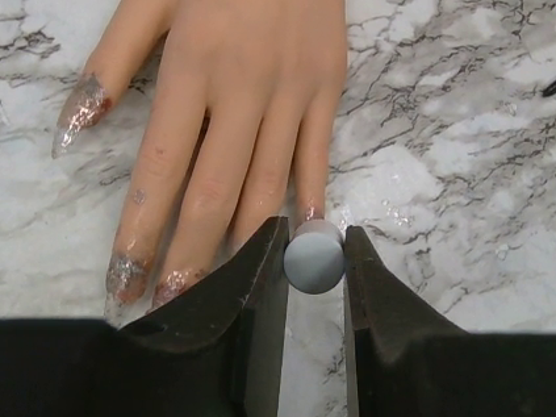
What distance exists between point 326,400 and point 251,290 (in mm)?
113

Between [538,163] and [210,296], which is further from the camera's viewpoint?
[538,163]

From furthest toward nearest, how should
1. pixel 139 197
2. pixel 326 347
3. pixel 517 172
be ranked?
pixel 517 172
pixel 326 347
pixel 139 197

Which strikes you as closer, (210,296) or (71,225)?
(210,296)

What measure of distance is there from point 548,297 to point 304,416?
0.116 meters

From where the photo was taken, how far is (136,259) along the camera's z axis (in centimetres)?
17.3

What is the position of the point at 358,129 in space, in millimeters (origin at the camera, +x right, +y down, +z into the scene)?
(34, -34, 215)

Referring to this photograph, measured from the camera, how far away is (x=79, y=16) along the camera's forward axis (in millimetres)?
205

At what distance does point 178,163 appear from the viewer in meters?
0.176

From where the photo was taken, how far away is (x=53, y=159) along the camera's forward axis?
0.632 ft

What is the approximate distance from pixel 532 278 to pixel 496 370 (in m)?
0.208

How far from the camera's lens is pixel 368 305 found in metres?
0.087

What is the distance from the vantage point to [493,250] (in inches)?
8.44

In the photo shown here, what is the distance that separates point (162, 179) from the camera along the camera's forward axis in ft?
0.571

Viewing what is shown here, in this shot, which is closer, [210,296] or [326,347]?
[210,296]

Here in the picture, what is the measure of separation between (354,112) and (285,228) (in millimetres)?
92

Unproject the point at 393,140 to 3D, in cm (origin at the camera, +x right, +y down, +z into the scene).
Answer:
(5.0, -2.9, 21.7)

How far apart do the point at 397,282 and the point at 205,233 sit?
0.302 feet

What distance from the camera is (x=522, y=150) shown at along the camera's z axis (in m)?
0.227

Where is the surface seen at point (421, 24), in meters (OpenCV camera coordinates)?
(0.067, -0.087, 0.232)

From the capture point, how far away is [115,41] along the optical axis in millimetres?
182

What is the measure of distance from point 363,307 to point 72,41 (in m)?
0.169

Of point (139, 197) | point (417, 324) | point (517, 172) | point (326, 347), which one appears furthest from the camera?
point (517, 172)
